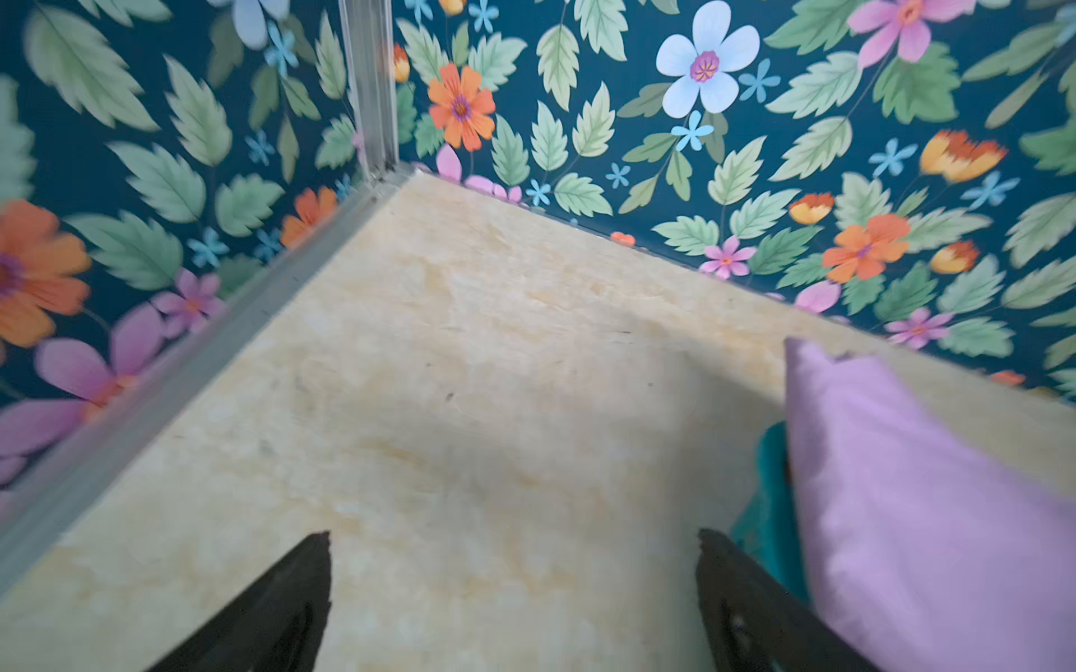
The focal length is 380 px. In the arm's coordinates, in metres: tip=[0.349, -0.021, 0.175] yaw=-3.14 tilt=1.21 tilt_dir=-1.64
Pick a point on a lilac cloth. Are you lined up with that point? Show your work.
Lilac cloth: pixel (939, 544)
Spot straight below the gripper: (473, 629)
Offset right in the image ≈ 0.179 m
Offset up in the image ≈ 0.017 m
Image right, in the arm's axes = (cos(yaw), sin(yaw)) = (cos(-3.14), sin(-3.14)) = (-1.000, -0.002)
Image up, in the arm's axes = (-sin(yaw), cos(yaw)) = (0.002, -1.000)
Move = offset right · image right + offset up · image up = 0.179 · (-1.000, -0.002) + 0.017 · (0.002, -1.000) = (-0.179, -0.017) m
Target = tip + move = (0.349, -0.021) + (-0.179, -0.017) = (0.170, -0.038) m
Length of the move = √((-0.179)² + (-0.017)²) = 0.180 m
Lined up (within 0.02 m)? 0.180 ≥ 0.02, so no
